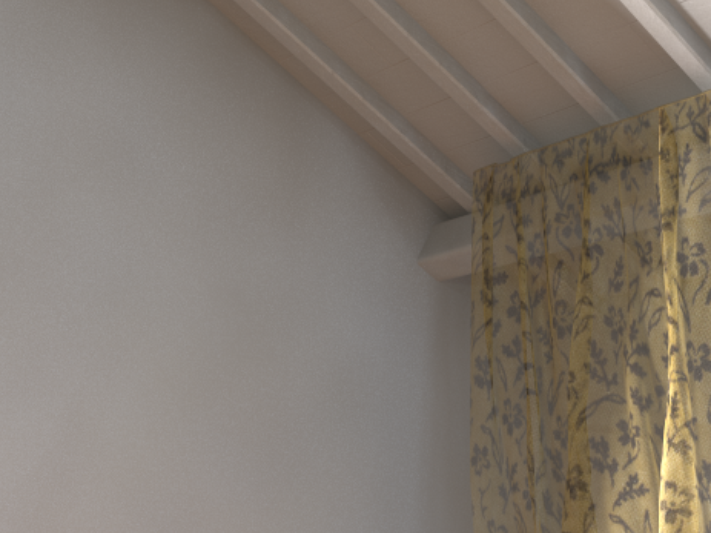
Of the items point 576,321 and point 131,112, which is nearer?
point 131,112

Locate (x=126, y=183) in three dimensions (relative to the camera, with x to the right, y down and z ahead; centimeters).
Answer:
(-74, -27, 458)

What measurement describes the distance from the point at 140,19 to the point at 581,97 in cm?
151

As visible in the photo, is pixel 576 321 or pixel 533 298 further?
pixel 576 321

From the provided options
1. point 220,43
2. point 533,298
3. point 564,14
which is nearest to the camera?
point 564,14

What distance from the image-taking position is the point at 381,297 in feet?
16.8

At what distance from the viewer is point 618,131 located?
13741 mm

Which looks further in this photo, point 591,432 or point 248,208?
point 591,432

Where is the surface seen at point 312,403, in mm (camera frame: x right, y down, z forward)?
(-152, 486, 4848)

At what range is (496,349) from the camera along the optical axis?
15.1m

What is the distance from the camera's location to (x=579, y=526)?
71.9 feet

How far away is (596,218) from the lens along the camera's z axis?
47.0 feet

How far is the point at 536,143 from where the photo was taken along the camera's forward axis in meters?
4.72

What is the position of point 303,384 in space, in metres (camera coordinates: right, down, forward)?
(-0.18, 0.42, 4.84)

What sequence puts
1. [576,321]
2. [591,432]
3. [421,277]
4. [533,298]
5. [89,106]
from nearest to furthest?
[89,106]
[421,277]
[591,432]
[533,298]
[576,321]

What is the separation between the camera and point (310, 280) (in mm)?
4935

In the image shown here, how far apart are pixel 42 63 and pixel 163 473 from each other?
136cm

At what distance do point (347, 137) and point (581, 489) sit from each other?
20228mm

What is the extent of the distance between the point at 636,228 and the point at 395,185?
8746 millimetres

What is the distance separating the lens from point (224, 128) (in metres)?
4.84

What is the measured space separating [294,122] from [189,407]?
1138 mm

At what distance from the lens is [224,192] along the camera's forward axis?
4.79 metres

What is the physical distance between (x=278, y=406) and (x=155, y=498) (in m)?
0.57
